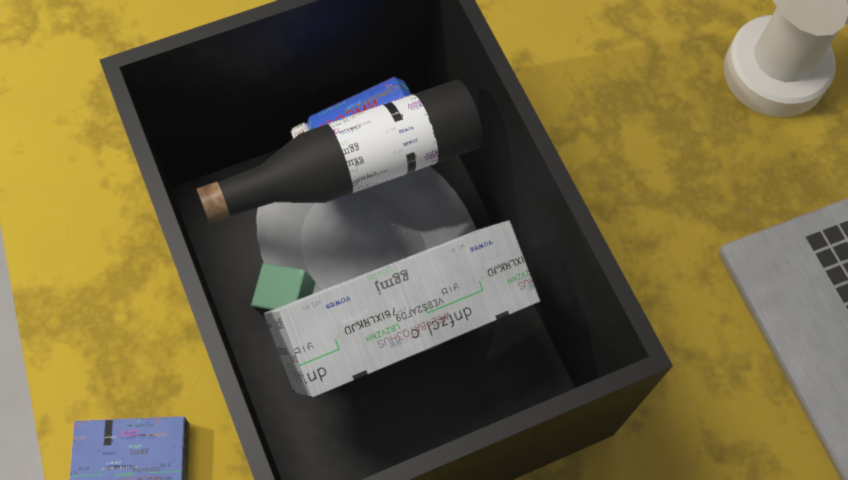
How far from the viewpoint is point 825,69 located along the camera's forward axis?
107.8 cm

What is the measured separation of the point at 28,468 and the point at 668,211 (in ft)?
4.013

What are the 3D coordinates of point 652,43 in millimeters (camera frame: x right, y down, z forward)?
(242, -208, 1126)

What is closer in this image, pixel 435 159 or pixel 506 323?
pixel 435 159

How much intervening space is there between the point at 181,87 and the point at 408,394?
33.6 centimetres

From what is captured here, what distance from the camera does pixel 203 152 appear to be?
1.006 metres

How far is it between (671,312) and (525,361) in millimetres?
150

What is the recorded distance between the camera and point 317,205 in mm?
977

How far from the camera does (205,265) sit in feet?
3.306

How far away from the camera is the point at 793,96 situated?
106.4 cm

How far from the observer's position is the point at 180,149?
0.984 meters

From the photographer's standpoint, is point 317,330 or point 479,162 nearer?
point 317,330

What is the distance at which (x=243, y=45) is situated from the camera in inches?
34.75

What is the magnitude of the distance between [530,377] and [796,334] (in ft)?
0.827

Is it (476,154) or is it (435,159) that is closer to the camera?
(435,159)

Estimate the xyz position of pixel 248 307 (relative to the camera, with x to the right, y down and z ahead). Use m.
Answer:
(-0.164, 0.063, 0.992)

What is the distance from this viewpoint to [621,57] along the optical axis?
1.117 meters
